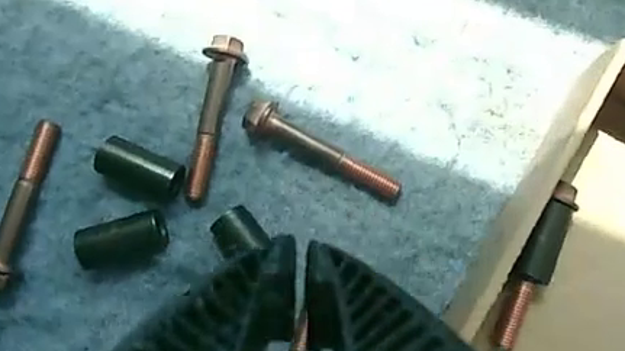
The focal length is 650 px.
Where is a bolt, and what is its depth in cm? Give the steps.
Location: (263, 122)
Edges: (247, 111), (400, 186)
Span in the image = sqrt((400 - 247)^2 + (186 - 111)^2) = 170 px
True span ≈ 7.4 cm
Distance = focal length * true span / span in the image = 650 * 7.4 / 170 = 28.3 cm
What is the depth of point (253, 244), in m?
0.267
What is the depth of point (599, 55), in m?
0.278
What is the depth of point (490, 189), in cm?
29.2
